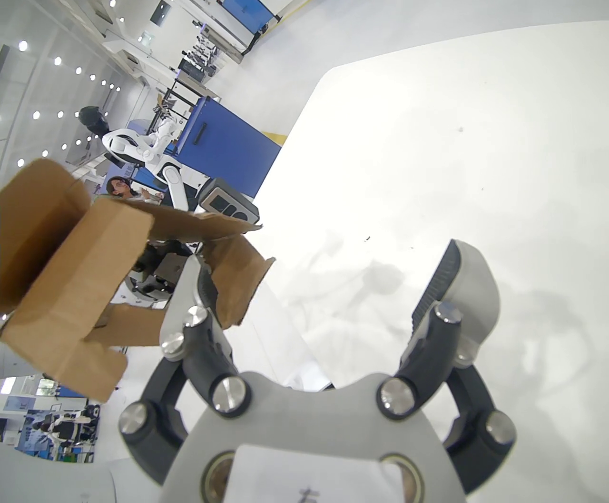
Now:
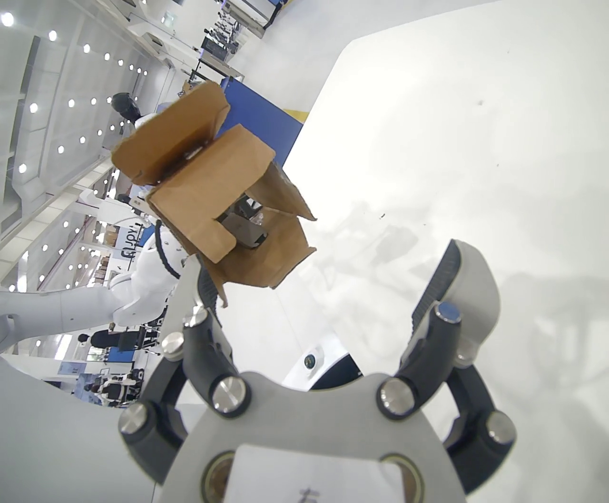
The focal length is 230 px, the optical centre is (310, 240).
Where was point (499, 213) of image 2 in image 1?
[479, 235]
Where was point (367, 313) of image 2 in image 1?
[350, 340]
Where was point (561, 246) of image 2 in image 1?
[543, 269]
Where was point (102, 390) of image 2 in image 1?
[52, 429]
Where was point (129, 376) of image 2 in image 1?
[83, 413]
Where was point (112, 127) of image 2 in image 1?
[78, 142]
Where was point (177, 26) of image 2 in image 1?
[154, 46]
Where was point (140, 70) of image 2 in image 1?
[112, 86]
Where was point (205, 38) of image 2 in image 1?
[183, 59]
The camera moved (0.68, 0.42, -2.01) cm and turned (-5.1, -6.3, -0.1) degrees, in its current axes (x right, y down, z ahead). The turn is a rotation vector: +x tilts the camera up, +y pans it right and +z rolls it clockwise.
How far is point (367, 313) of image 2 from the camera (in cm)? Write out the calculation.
Same point in image 1: (350, 340)
Lens distortion: small
Corrected for the turn = (350, 340) rotated by (5.1, 6.3, 0.1) degrees = (375, 319)
Shift in x = 375 - 367 = 8 px, too small to triangulate
Depth by eye ≈ 35.4 cm
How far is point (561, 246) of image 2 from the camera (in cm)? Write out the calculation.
Same point in image 1: (543, 269)
Lens distortion: too large to triangulate
Depth by eye ≈ 21.0 cm
